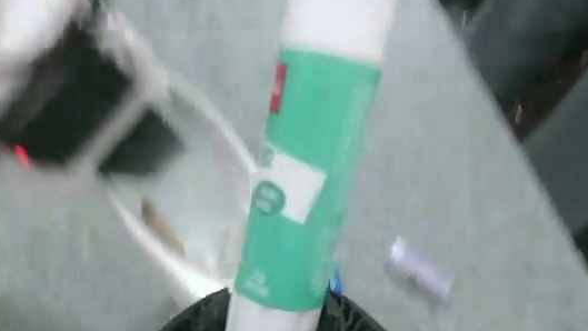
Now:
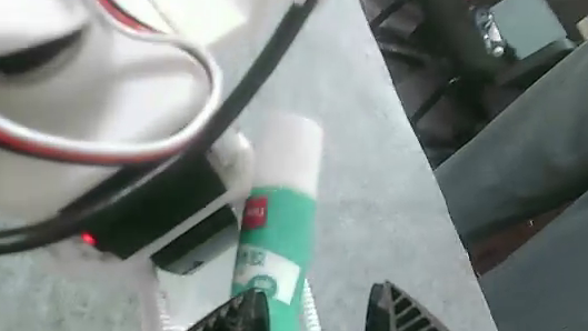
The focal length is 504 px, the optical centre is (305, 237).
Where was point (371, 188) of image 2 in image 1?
[382, 70]
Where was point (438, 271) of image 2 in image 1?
[469, 137]
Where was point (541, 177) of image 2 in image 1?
[574, 7]
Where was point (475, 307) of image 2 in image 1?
[514, 163]
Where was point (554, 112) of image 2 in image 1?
out of view
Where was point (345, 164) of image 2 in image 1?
hidden
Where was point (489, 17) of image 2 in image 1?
out of view
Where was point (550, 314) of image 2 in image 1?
out of view
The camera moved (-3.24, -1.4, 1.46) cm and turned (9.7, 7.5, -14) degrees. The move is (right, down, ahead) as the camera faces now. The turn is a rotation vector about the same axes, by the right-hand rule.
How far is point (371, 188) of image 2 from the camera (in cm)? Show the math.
In image 1: (382, 70)
Lens distortion: small
Without the rotation = (382, 70) rotated by (-9.7, -7.5, 14) degrees = (340, 176)
Parallax in x = 340 - 371 = -31 px
Pixels from centre = 340 - 305 = 35 px
Depth = (focal length * move right - pixels from centre * move ahead) / parallax = (504 * (-3.24) - 35 * 1.46) / (-31) = (-1632.96 - 51.1) / (-31) = -1684.06 / (-31) = 54.3 cm
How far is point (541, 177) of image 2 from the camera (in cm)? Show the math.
In image 1: (574, 7)
Lens distortion: small
Without the rotation = (574, 7) rotated by (-9.7, -7.5, 14) degrees = (516, 169)
Parallax in x = 516 - 541 = -25 px
Pixels from centre = 516 - 305 = 211 px
Depth = (focal length * move right - pixels from centre * move ahead) / parallax = (504 * (-3.24) - 211 * 1.46) / (-25) = (-1632.96 - 308.06) / (-25) = -1941.02 / (-25) = 77.6 cm
